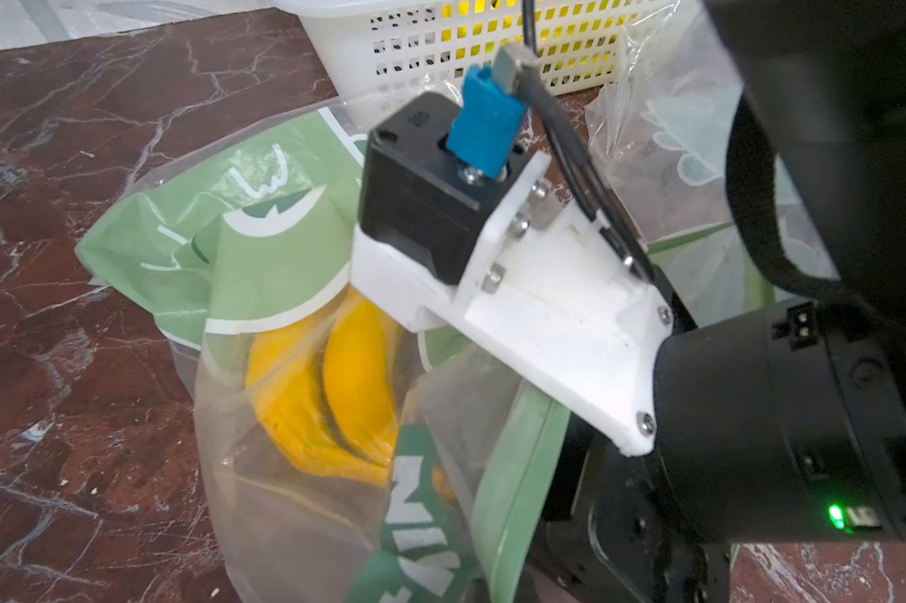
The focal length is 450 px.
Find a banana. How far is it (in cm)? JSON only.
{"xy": [283, 381], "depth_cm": 19.6}
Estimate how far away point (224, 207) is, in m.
0.207
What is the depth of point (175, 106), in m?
0.344
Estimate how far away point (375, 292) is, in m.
0.120
